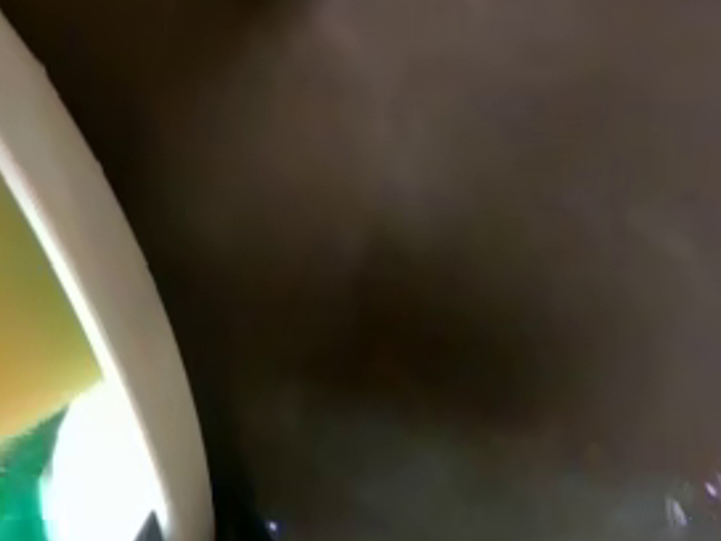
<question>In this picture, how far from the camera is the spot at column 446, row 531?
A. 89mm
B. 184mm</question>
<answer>A</answer>
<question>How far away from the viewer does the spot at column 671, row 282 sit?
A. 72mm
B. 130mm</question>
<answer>A</answer>
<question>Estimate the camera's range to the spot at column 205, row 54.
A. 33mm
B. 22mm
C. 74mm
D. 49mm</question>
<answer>C</answer>
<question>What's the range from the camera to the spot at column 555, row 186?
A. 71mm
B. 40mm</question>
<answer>A</answer>
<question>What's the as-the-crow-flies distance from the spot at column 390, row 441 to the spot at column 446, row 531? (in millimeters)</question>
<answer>11mm.</answer>
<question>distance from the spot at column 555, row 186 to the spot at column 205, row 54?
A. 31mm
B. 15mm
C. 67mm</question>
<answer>A</answer>
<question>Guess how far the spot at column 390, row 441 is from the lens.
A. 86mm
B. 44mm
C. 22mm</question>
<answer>A</answer>
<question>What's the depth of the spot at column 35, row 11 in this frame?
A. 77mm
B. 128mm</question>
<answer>A</answer>
